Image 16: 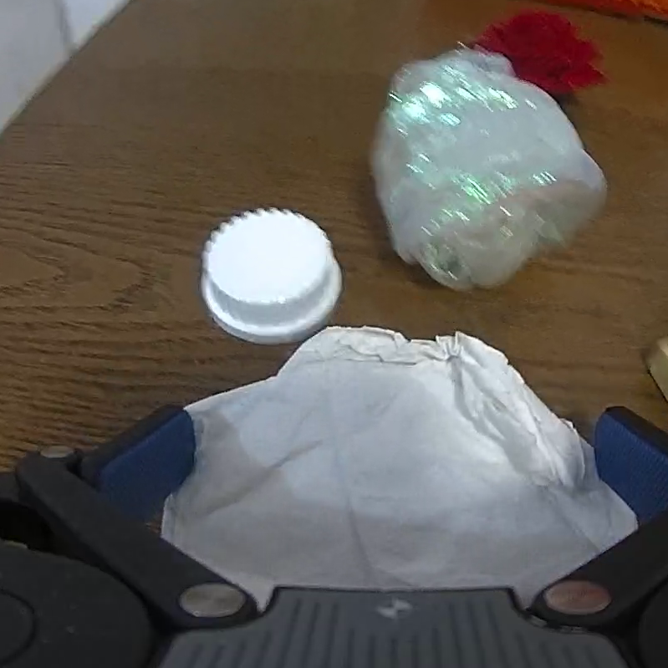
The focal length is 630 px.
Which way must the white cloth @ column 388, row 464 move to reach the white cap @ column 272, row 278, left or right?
left

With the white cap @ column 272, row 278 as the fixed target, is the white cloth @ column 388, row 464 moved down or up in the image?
up

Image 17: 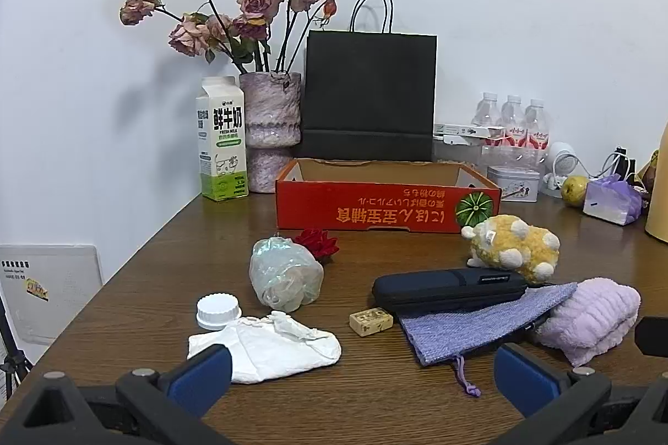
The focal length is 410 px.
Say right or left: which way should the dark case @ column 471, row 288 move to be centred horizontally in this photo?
left

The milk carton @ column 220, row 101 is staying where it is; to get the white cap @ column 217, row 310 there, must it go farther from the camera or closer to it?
farther

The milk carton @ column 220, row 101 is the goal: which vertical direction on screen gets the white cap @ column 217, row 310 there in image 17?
up

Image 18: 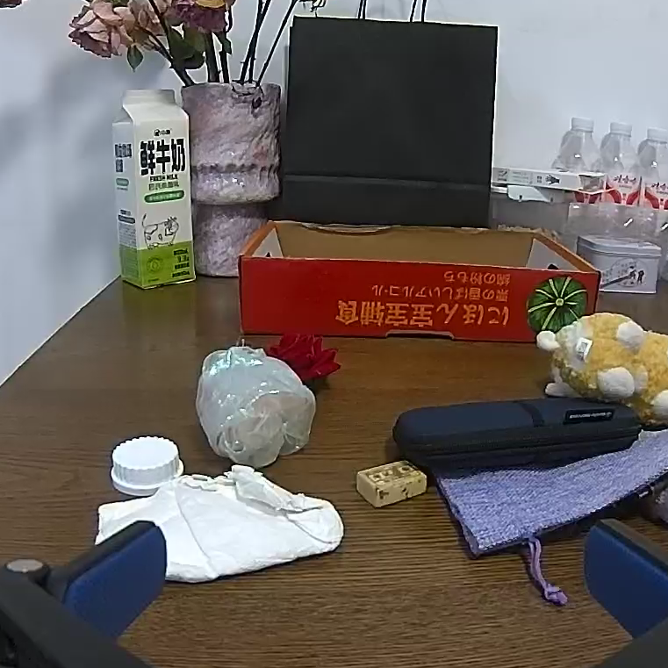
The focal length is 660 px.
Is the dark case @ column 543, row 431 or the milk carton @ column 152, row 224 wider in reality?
milk carton

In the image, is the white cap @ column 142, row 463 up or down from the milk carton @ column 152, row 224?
down

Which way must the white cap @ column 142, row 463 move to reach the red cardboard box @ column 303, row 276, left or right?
right

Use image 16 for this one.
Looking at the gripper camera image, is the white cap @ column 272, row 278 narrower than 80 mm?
yes

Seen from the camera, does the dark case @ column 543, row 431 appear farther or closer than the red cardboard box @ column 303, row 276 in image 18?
closer

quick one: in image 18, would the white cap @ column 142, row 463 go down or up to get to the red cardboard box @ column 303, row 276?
up

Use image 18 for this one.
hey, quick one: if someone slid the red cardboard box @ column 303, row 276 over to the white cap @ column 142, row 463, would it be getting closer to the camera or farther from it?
closer

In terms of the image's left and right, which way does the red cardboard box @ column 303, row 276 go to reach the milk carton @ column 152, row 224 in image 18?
left

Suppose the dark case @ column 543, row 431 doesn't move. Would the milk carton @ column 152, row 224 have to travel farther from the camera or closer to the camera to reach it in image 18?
closer

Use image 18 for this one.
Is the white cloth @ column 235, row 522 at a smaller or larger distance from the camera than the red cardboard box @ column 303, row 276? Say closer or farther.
closer

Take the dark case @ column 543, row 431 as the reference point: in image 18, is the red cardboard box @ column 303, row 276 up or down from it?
up

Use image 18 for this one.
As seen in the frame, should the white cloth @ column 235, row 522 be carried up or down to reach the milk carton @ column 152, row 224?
up

